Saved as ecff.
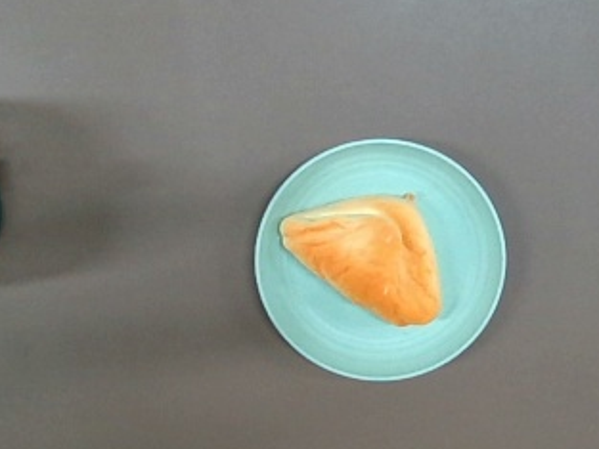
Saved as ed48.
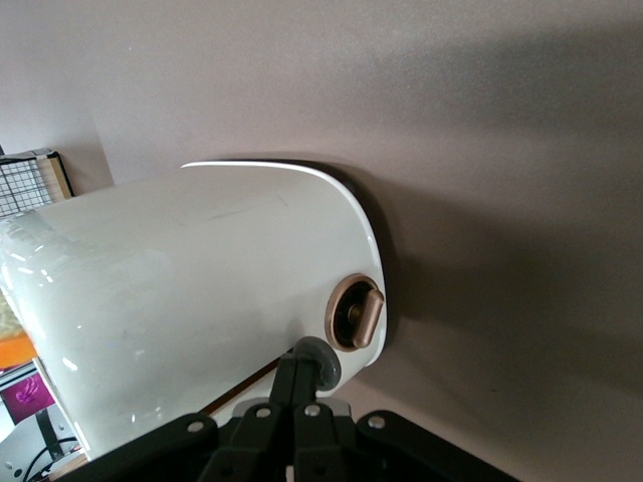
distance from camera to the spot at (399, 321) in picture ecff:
58.5 centimetres
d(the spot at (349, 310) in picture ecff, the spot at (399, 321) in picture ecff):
4.5 centimetres
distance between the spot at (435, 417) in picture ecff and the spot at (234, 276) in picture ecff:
21.2 centimetres
